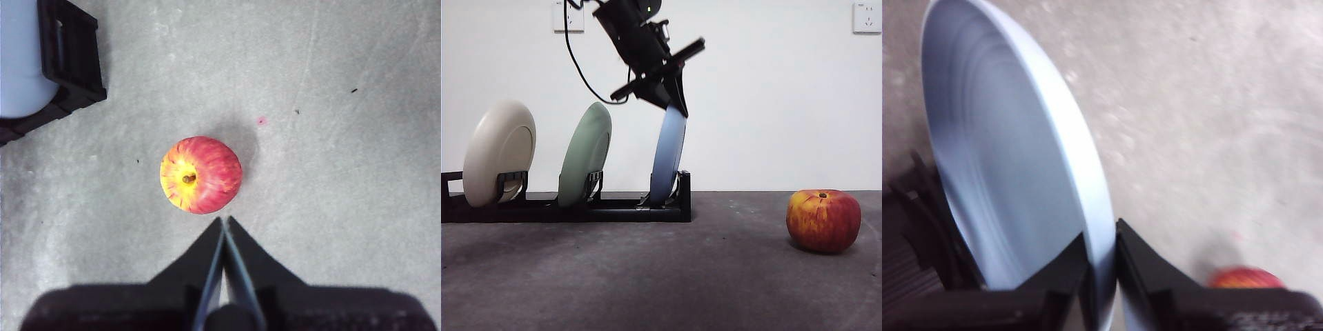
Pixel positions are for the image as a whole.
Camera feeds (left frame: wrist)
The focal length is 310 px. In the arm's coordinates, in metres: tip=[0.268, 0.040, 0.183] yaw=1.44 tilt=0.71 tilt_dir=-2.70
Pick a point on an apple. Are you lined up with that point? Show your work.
Apple: pixel (201, 174)
Spot straight below the gripper: (303, 228)
Offset right in the picture ~ -0.073 m
Offset up in the picture ~ 0.044 m
Picture right, in the arm's axes = (cos(yaw), sin(yaw)) = (cos(1.44), sin(1.44)) = (0.130, 0.991)
Picture up, in the arm's axes = (-sin(yaw), cos(yaw)) = (-0.991, 0.130)
Move = offset right * picture right + offset up * picture up = -0.073 * (0.130, 0.991) + 0.044 * (-0.991, 0.130) = (-0.053, -0.067) m
New position = tip + move = (0.268, 0.040) + (-0.053, -0.067) = (0.215, -0.027) m
Distance to move = sqrt((-0.053)**2 + (-0.067)**2) = 0.085 m
Lined up (within 0.02 m)? 0.085 >= 0.02, so no
